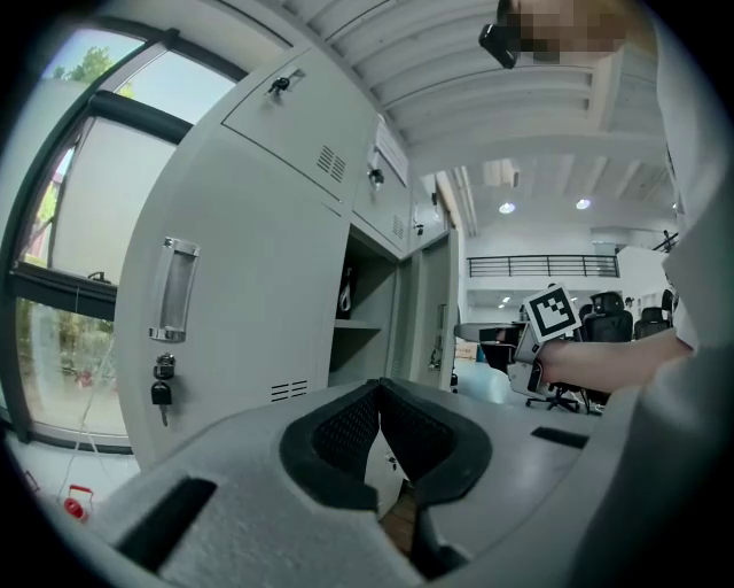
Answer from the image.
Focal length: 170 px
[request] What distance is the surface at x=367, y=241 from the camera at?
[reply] Roughly 436 mm from the viewpoint.
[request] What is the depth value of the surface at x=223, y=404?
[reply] The surface at x=223, y=404 sits about 159 mm away.
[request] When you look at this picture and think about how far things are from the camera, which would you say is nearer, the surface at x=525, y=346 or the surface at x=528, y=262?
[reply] The surface at x=525, y=346 is closer.
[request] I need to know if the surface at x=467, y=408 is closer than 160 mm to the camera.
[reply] yes
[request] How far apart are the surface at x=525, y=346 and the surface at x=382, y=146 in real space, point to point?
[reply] Somewhere around 634 mm.
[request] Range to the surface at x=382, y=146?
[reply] 455 mm, roughly.
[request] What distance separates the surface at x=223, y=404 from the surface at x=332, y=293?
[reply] About 245 mm.
